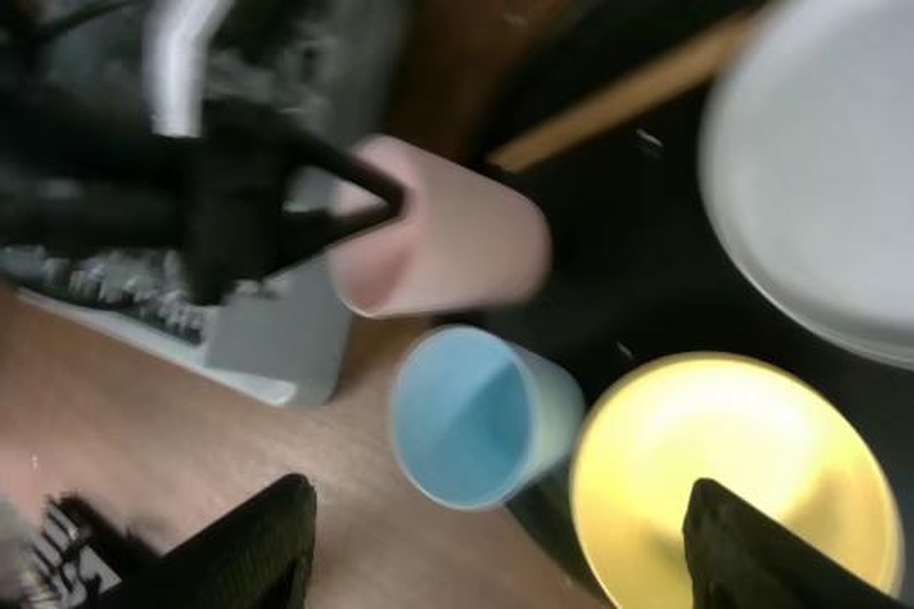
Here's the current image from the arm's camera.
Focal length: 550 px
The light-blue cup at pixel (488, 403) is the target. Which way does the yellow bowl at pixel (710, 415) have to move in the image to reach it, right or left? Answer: Left.
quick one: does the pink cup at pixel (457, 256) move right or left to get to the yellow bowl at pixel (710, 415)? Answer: Right.
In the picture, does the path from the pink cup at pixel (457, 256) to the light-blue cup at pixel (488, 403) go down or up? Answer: Down.
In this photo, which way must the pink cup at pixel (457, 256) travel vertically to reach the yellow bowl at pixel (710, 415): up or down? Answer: Down.
